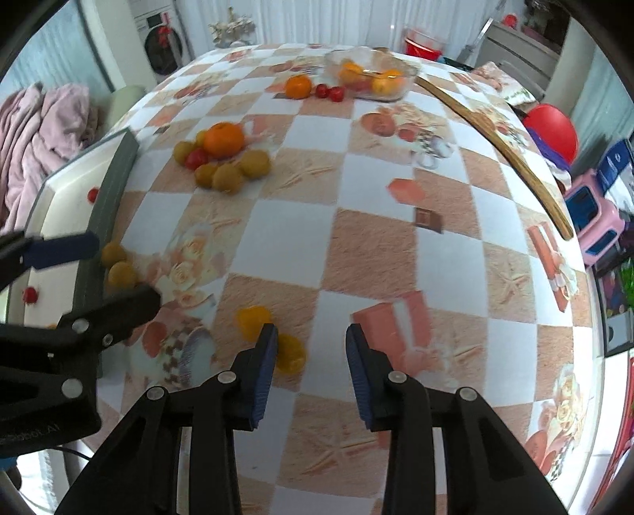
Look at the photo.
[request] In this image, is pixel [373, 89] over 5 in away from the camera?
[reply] yep
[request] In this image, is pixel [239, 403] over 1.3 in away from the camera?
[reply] yep
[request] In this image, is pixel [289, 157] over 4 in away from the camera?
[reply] yep
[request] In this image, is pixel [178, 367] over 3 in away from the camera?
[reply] yep
